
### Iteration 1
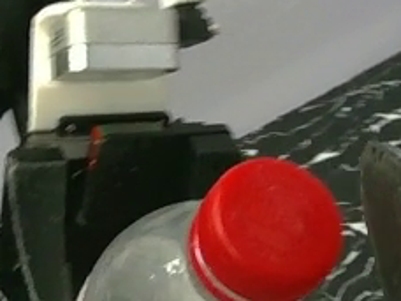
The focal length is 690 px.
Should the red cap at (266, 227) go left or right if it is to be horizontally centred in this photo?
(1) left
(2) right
(1)

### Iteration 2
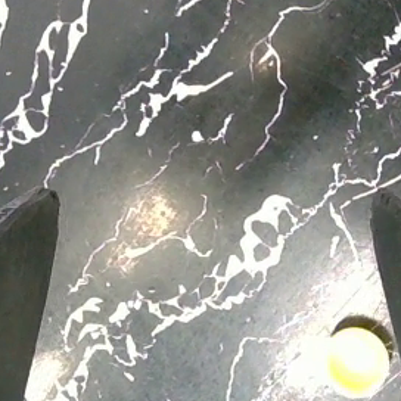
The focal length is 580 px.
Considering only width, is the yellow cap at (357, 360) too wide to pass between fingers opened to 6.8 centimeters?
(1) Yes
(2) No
(2)
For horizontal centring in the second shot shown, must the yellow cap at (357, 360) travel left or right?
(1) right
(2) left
(2)
